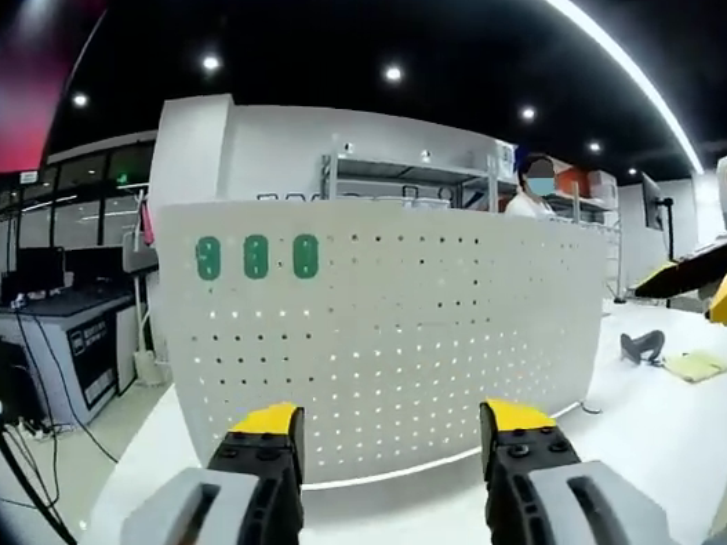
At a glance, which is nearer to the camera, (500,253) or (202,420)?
(202,420)

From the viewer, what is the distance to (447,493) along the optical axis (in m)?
0.30

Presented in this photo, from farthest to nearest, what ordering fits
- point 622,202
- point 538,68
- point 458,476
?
point 622,202 > point 538,68 > point 458,476

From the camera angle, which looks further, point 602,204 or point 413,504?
point 602,204

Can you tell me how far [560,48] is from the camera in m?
1.58

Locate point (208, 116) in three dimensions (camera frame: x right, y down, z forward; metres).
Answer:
(-1.424, -1.387, 2.093)

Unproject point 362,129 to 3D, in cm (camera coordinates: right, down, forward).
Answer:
(-3.5, -148.5, 277.3)

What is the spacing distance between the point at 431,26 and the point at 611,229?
3765 mm

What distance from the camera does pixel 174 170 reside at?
2049 millimetres

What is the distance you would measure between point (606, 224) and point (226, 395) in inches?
210.50

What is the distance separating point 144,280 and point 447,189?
3189 mm

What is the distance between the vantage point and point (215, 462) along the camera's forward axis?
5.9 centimetres

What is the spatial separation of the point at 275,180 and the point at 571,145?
162.28 inches

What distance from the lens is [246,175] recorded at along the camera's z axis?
2496 millimetres

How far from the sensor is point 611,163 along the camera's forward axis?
134.30 inches

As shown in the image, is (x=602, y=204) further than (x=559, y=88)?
Yes

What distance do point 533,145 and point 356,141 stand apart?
8.824 ft

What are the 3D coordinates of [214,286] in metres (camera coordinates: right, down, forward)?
(-0.156, 0.014, 0.276)

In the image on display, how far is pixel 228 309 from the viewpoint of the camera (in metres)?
0.28

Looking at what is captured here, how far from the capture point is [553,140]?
10.542 feet

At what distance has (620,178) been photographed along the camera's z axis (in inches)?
146.19

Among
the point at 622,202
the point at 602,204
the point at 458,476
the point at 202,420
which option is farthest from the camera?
the point at 622,202

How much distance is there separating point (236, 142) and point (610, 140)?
491.9 cm
